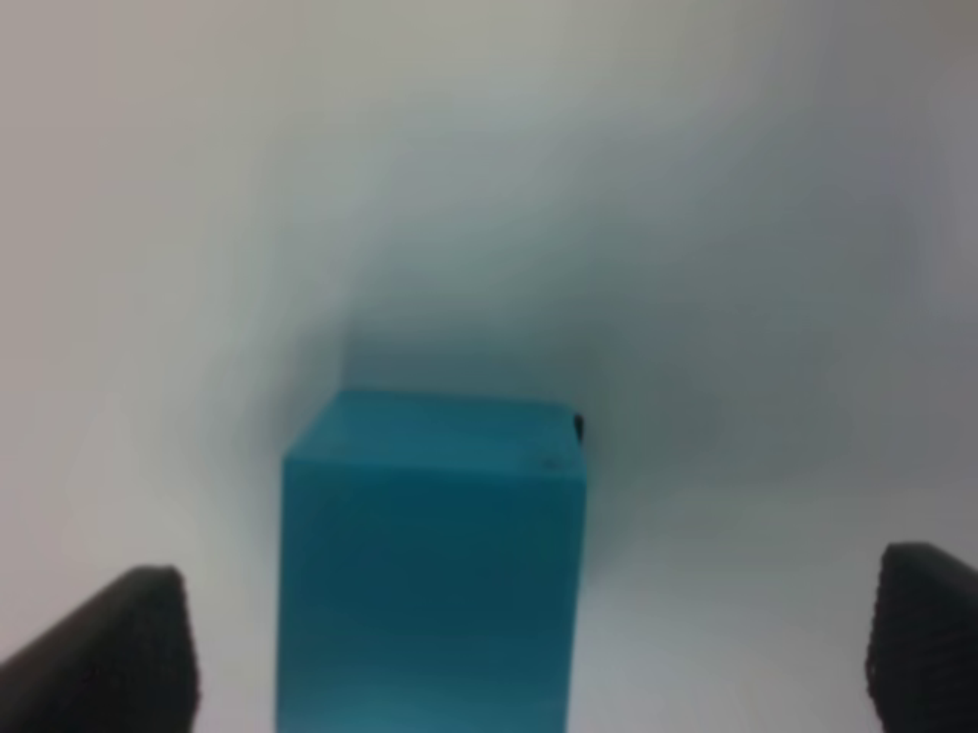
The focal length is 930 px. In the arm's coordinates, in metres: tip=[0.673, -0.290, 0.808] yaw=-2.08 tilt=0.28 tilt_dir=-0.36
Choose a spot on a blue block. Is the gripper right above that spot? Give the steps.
Blue block: pixel (433, 510)
Where the gripper would land: (511, 582)
Offset right in the picture: about -0.011 m
Offset up in the picture: about 0.010 m
Picture right, in the arm's axes = (cos(yaw), sin(yaw)) = (cos(-2.08), sin(-2.08)) = (-0.487, -0.873)
Picture up, in the arm's axes = (-sin(yaw), cos(yaw)) = (0.873, -0.487)
Move = offset right * picture right + offset up * picture up = -0.011 * (-0.487, -0.873) + 0.010 * (0.873, -0.487) = (0.014, 0.005) m
New position = tip + move = (0.673, -0.290) + (0.014, 0.005) = (0.687, -0.285) m
Length of the move = sqrt(0.014^2 + 0.005^2) = 0.015 m
Lined up (within 0.02 m)? 0.015 < 0.02, so yes
